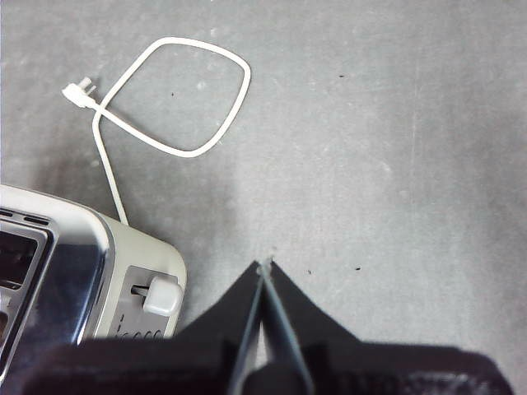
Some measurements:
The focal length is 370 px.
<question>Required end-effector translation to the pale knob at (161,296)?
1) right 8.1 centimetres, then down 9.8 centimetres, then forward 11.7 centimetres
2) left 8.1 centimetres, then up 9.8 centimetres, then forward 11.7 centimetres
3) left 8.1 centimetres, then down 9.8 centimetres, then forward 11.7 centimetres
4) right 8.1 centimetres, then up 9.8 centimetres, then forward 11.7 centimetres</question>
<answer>3) left 8.1 centimetres, then down 9.8 centimetres, then forward 11.7 centimetres</answer>
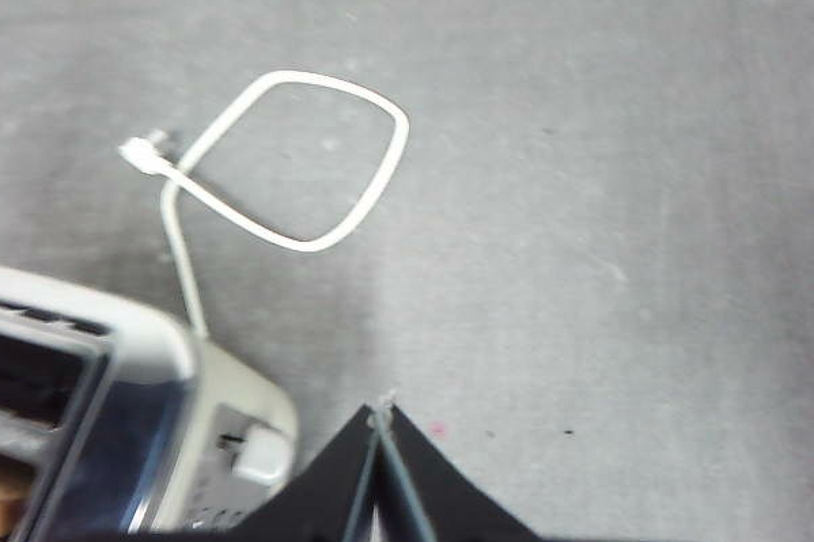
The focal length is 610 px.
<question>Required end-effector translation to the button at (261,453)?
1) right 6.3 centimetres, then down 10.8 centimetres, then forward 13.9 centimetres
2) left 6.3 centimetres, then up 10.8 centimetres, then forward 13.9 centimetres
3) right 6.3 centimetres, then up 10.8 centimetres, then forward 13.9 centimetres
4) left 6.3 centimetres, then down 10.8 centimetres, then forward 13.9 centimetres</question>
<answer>4) left 6.3 centimetres, then down 10.8 centimetres, then forward 13.9 centimetres</answer>
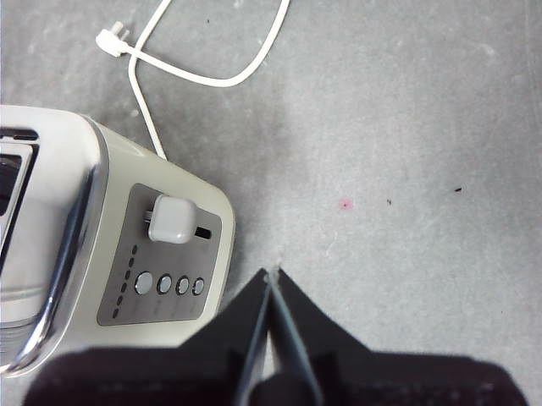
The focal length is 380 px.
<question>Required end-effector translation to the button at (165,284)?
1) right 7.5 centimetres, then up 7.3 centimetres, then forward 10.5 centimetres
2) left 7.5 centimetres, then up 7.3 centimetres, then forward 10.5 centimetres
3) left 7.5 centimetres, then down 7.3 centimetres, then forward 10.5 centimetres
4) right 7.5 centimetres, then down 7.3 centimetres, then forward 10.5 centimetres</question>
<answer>3) left 7.5 centimetres, then down 7.3 centimetres, then forward 10.5 centimetres</answer>
